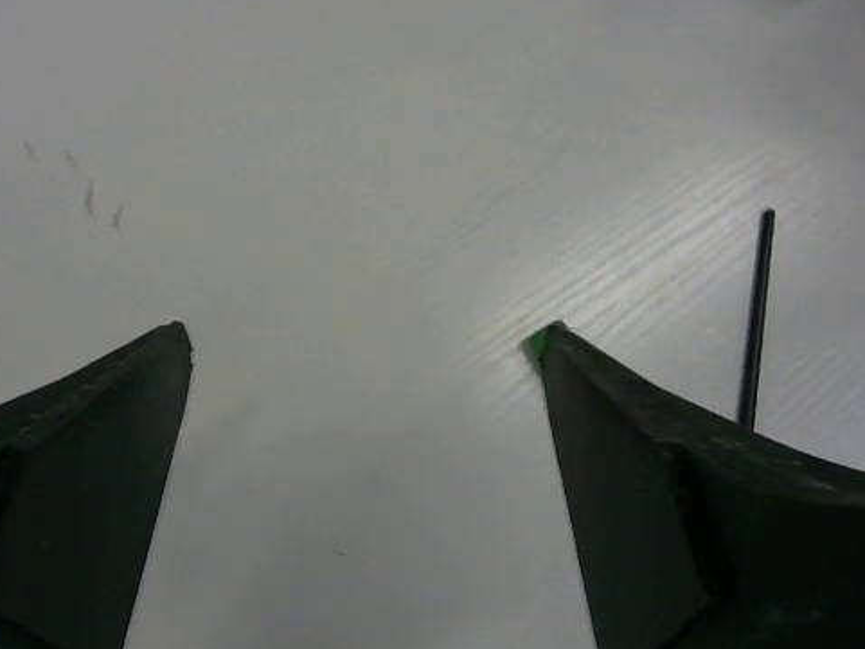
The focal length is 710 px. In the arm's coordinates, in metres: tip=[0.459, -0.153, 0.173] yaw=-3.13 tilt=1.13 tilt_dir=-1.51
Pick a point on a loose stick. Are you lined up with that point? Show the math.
Loose stick: pixel (754, 317)
Where the gripper would land, going straight down: (416, 392)
Error right in the picture ≈ 0.144 m
Error up in the picture ≈ 0.029 m
Picture right, in the arm's axes = (cos(yaw), sin(yaw)) = (cos(-3.13), sin(-3.13)) = (-1.000, -0.012)
Picture up, in the arm's axes = (-sin(yaw), cos(yaw)) = (0.012, -1.000)
Move = error right × picture right + error up × picture up = 0.144 × (-1.000, -0.012) + 0.029 × (0.012, -1.000) = (-0.144, -0.031) m
Target = tip + move = (0.459, -0.153) + (-0.144, -0.031) = (0.315, -0.184) m
Distance to move = √((-0.144)² + (-0.031)²) = 0.147 m
Lined up (within 0.02 m)? 0.147 ≥ 0.02, so no
